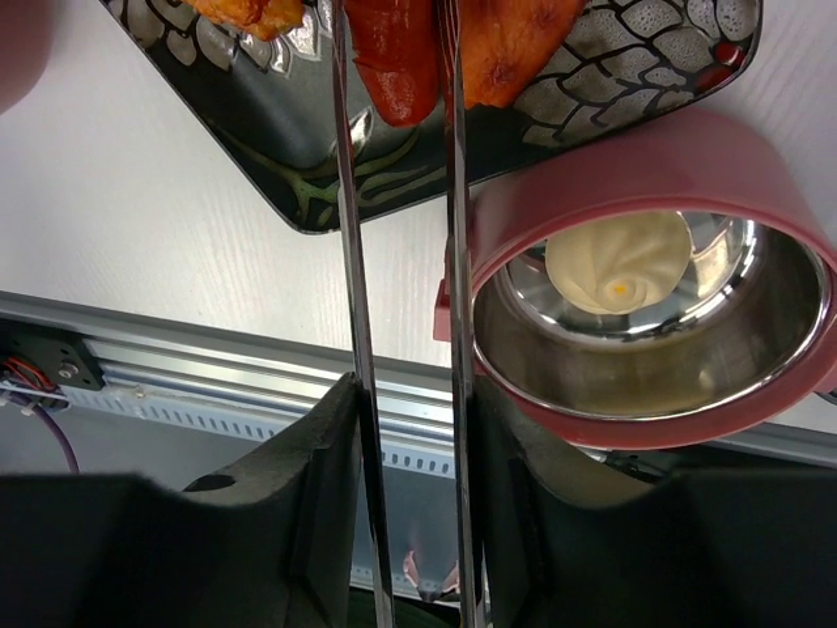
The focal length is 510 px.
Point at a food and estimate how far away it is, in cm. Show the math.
Position in the image: (394, 32)
Edges: (356, 65), (437, 56)
Size in the image = √((437 - 356)² + (65 - 56)²) = 81 px
True size ≈ 2.6 cm
Distance from the camera = focal length · true size / size in the image = 510 · 2.6 / 81 = 16.4 cm
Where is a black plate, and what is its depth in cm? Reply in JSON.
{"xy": [637, 59], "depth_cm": 16.7}
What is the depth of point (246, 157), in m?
0.21
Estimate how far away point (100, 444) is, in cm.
53.3
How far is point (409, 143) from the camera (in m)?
0.21
